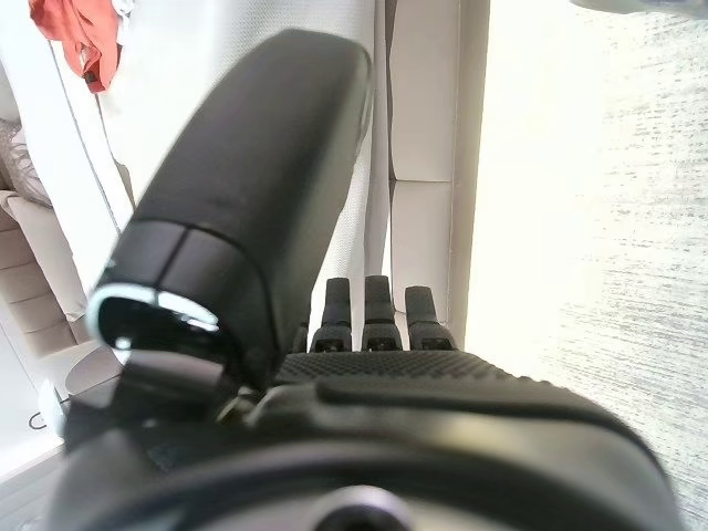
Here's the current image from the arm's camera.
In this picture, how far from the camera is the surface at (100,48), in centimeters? 48.6 centimeters
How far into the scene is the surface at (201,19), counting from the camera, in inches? 14.5 inches
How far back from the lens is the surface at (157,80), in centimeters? 44.2 centimeters
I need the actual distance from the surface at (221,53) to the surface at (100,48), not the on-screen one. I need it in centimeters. 26.0 centimeters
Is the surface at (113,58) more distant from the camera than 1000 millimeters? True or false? false
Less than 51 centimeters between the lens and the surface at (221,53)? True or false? true
